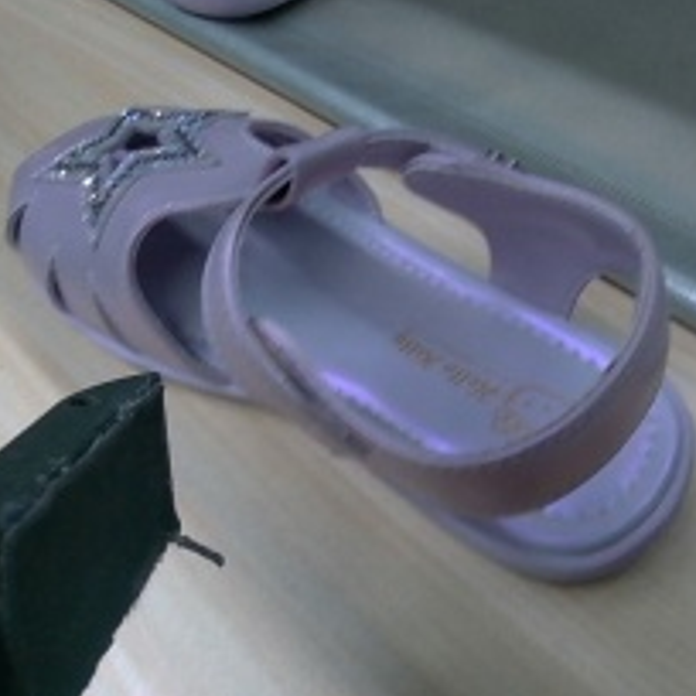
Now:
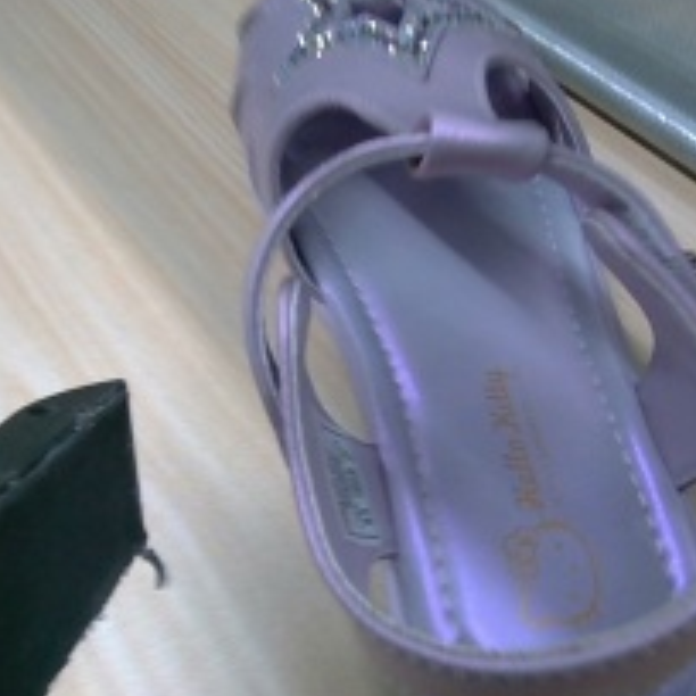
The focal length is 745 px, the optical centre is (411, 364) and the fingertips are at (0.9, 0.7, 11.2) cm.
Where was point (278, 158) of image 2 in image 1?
[135, 284]
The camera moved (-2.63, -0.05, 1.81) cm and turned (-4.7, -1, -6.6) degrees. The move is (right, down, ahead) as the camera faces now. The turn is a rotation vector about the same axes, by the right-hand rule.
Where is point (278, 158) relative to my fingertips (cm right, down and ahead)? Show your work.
In image 1: (135, 284)
Lens distortion: small
Corrected for the turn = (135, 284) rotated by (4.7, 1, 6.6) degrees = (161, 191)
Disparity in x = 161 − 278 = -117 px
Pixels from centre = 161 − 411 = -250 px
Depth = (focal length × move right − pixels from centre × move ahead) / disparity = (745 × (-2.63) − (-250) × 1.81) / (-117) = (-1959.35 − (-452.5)) / (-117) = -1506.85 / (-117) = 12.9 cm
Right of the camera = (x − centre x) × depth / focal length = (278 − 411) × 12.9 / 745 = -2.3 cm
Down from the camera = (y − centre y) × depth / focal length = (158 − 364) × 12.9 / 745 = -3.6 cm
From the fingertips = (right, down, depth) − fingertips = (-2.3, -3.6, 12.9) − (0.9, 0.7, 11.2) = (-3.2, -4.3, 1.7) cm
Between the fingers? no
